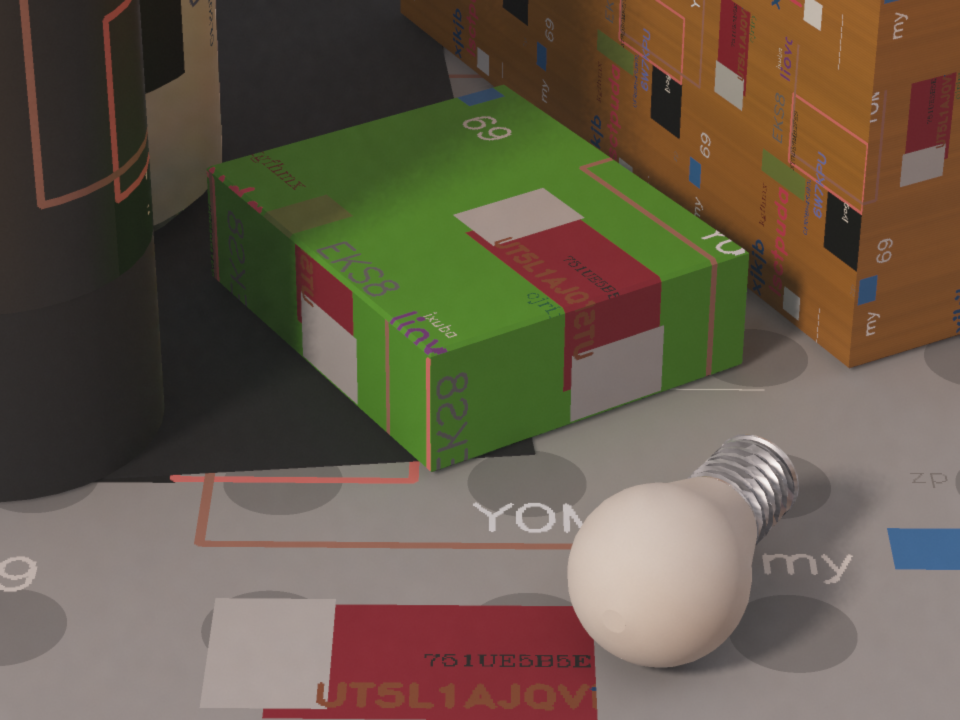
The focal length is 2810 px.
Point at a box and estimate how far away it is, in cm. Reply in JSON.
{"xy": [475, 272], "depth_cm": 53.8}
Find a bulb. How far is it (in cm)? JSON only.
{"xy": [679, 555], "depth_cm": 46.0}
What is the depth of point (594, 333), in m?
0.533
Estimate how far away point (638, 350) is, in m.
0.542
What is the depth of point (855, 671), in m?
0.478
